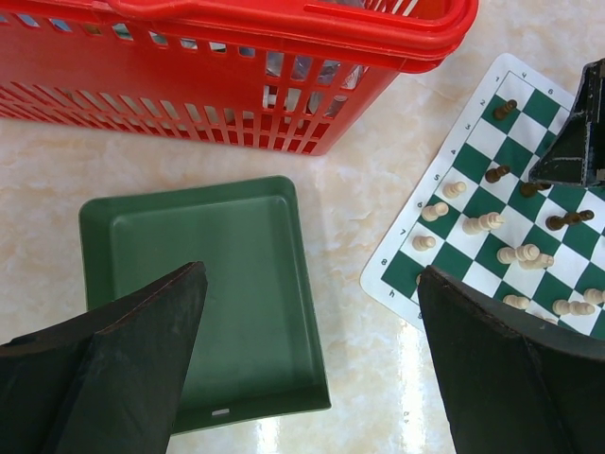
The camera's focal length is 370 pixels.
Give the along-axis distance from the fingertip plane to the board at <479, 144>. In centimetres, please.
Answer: 26.0 centimetres
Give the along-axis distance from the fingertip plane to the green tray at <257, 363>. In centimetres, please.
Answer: 4.6 centimetres
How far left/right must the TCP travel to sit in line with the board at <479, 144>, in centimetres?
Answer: 19.1 centimetres right
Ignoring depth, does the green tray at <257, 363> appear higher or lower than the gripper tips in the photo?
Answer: lower
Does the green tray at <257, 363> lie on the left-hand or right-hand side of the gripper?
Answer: left
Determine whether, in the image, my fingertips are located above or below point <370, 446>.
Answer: above
